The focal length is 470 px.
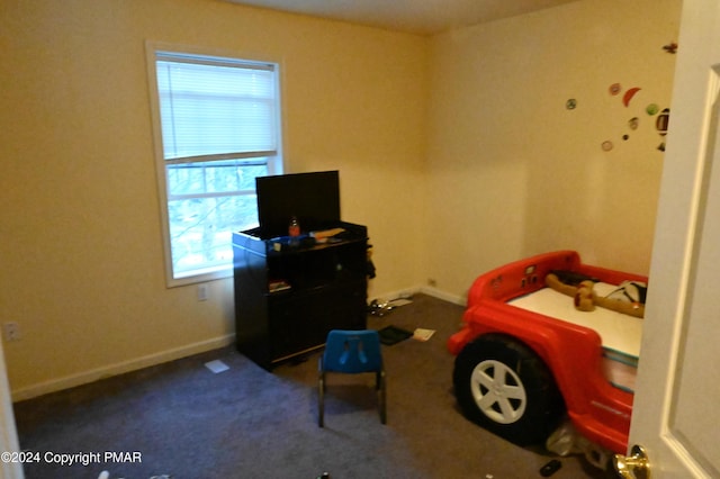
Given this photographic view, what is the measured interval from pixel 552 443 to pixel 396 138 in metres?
2.78

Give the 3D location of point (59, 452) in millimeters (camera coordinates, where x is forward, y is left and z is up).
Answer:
(2271, 1450, -1027)

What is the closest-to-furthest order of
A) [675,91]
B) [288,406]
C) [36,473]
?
[675,91], [36,473], [288,406]

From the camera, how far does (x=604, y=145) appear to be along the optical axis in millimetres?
3145

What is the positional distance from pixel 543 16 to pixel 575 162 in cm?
107

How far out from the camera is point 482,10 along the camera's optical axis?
338 cm

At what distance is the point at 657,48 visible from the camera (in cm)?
282

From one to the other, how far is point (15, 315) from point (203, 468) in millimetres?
1465

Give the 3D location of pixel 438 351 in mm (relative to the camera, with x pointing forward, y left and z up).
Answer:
(3346, -555, -794)

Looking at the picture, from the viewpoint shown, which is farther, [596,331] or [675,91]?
[596,331]

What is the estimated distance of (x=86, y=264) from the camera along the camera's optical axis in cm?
284

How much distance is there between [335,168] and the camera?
12.7ft

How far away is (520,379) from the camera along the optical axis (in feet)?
7.28

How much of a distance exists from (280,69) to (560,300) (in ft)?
8.09

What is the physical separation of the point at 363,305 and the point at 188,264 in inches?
50.9

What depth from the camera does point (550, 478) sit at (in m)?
2.11

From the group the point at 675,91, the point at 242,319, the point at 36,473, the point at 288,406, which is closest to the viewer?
the point at 675,91

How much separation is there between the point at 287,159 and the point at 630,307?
2.46 m

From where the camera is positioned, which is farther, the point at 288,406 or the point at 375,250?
the point at 375,250

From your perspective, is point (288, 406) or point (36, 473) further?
point (288, 406)

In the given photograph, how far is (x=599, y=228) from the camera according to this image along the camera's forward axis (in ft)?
10.6

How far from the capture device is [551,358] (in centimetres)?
214

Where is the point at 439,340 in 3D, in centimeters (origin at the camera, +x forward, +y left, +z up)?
(354, -59, -76)
